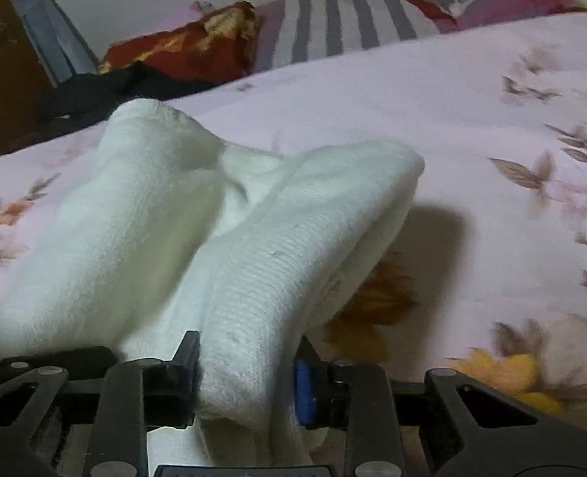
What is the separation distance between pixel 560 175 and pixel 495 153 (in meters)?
0.053

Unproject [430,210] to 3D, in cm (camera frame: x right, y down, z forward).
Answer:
(9.0, -1.8, 28.4)

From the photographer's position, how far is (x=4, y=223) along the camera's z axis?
43.6cm

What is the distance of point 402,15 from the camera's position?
3.802 ft

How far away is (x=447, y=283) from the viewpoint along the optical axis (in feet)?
0.800

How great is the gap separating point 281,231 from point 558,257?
188 millimetres

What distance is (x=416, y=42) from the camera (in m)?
0.432

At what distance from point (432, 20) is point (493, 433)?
4.071 ft

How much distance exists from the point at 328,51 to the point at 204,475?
121.0cm

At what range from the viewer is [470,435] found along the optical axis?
0.214 feet

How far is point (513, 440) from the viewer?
6.3 cm

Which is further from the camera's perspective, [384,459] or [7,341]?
[7,341]

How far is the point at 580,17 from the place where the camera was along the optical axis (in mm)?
387

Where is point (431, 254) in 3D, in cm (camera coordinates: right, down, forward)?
(8.3, 1.0, 26.1)

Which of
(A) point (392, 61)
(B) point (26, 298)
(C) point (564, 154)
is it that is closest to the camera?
(B) point (26, 298)

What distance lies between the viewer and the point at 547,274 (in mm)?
227

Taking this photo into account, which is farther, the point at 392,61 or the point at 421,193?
the point at 392,61

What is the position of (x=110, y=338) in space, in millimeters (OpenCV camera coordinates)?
(-69, 39, 159)

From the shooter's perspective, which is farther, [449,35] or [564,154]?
[449,35]

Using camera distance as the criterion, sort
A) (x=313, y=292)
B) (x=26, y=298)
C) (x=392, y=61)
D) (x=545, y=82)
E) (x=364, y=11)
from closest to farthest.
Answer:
(x=313, y=292), (x=26, y=298), (x=545, y=82), (x=392, y=61), (x=364, y=11)

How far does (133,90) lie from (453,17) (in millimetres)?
886

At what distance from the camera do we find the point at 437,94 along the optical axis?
36.5 cm

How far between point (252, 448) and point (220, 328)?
0.115 ft
